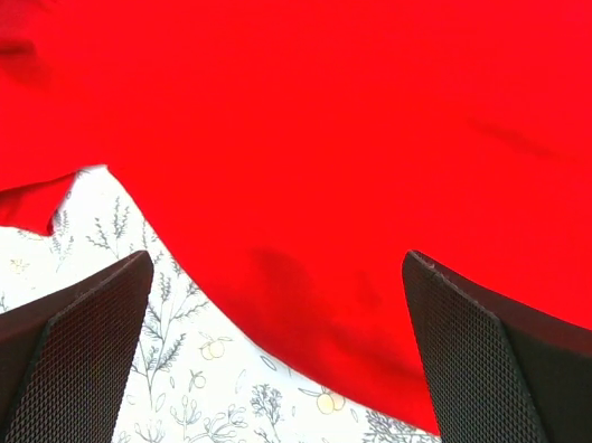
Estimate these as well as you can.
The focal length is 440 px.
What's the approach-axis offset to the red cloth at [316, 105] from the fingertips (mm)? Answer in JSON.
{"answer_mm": 118}
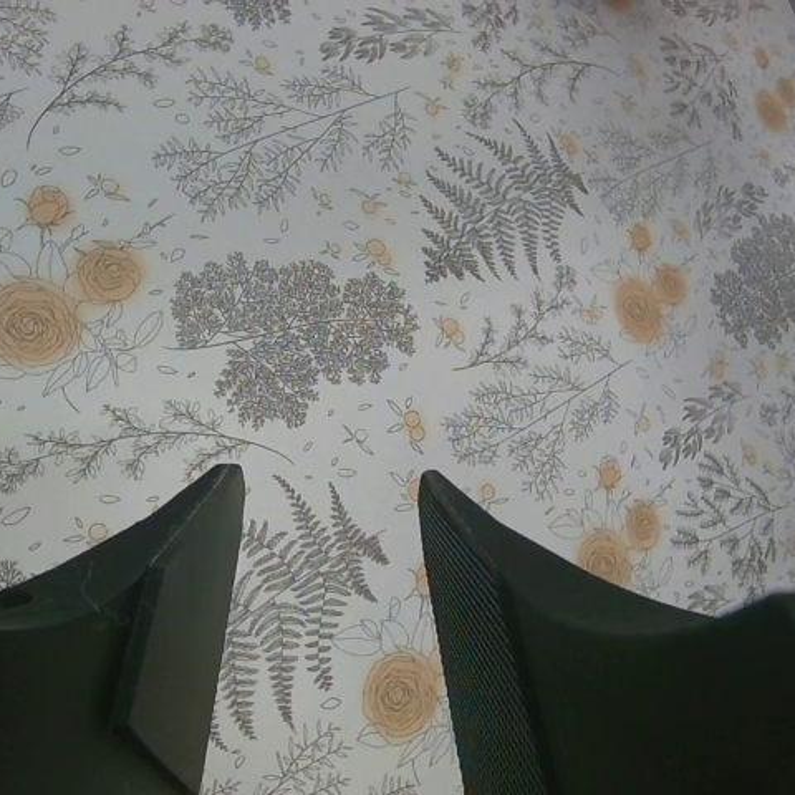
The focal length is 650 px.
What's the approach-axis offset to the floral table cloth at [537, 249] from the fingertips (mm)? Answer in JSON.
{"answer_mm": 251}
